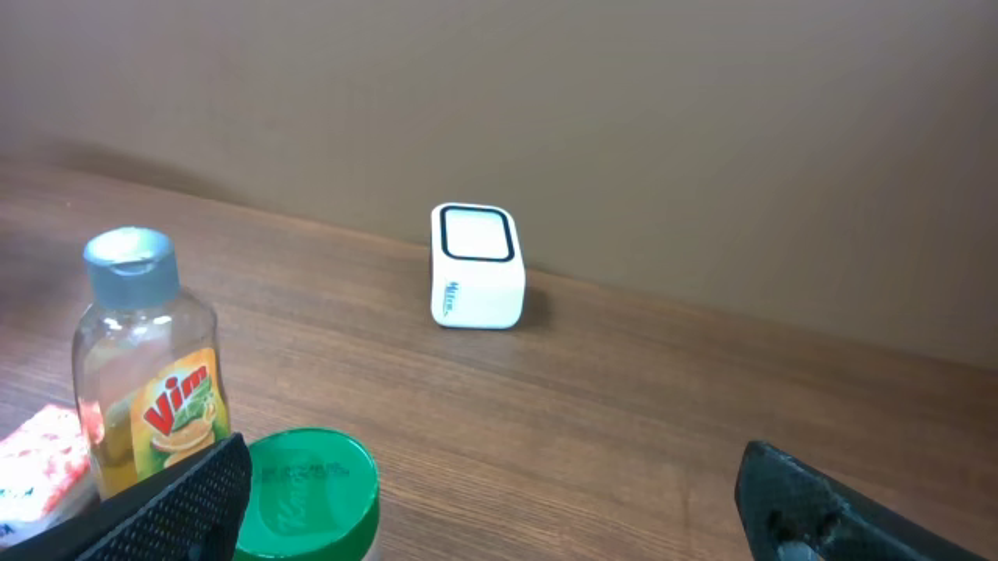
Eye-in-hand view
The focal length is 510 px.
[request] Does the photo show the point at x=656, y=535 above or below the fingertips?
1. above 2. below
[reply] 2
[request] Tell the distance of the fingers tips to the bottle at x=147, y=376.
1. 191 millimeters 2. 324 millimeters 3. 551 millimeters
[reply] 1
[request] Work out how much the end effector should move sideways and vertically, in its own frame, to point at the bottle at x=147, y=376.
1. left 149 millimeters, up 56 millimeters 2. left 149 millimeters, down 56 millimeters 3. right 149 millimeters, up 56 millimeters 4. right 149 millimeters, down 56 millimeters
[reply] 2
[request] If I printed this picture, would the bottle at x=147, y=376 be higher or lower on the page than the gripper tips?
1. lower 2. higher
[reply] 2
